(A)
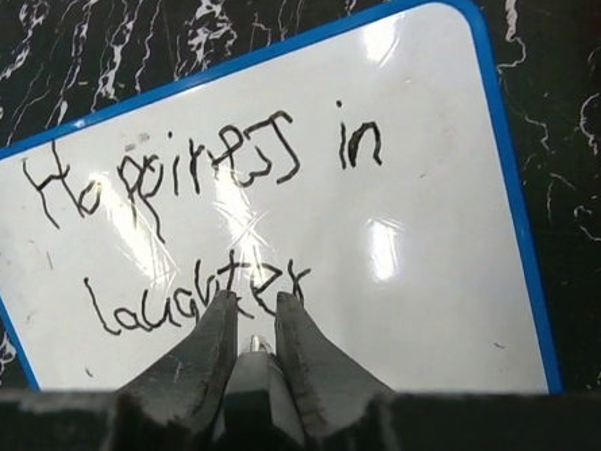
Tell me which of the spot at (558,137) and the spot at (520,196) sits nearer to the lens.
spot at (520,196)
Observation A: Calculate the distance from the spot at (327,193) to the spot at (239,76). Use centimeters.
6.5
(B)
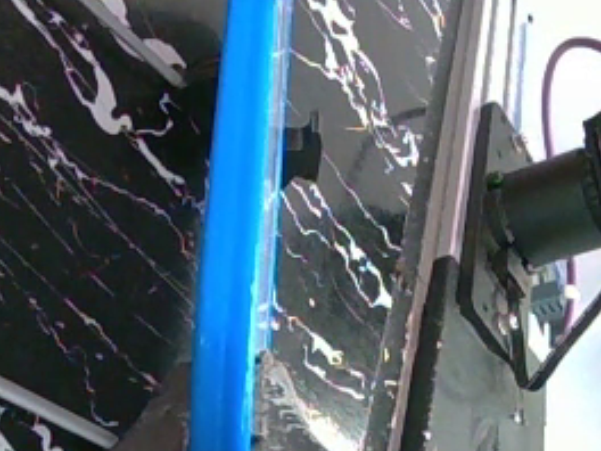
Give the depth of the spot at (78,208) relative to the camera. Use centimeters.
29.3
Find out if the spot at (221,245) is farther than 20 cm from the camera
no
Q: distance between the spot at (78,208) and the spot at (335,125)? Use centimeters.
19.1
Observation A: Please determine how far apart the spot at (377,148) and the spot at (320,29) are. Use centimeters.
5.6
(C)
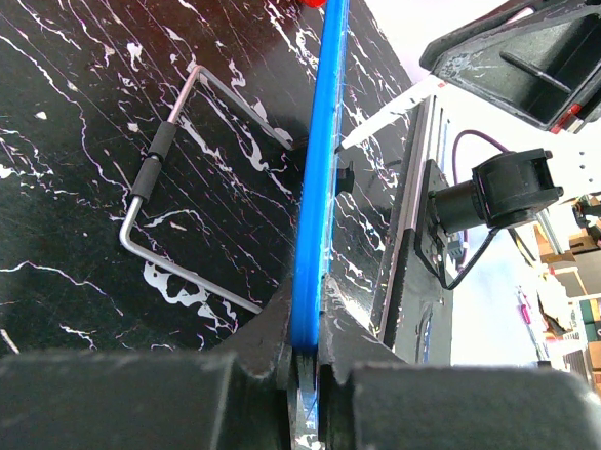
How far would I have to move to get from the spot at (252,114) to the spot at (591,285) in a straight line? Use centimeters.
389.7
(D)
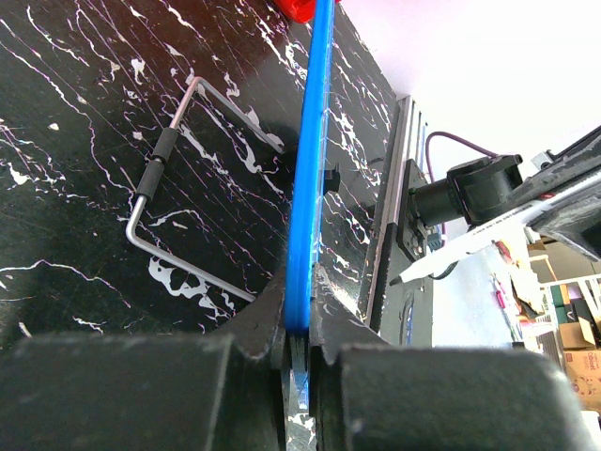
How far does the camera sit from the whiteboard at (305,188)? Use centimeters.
9.7
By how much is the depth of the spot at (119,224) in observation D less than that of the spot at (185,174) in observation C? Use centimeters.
4.4
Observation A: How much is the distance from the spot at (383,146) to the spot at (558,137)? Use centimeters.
15.4
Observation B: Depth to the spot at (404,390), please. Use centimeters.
43.1
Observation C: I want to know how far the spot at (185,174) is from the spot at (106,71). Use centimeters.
7.5
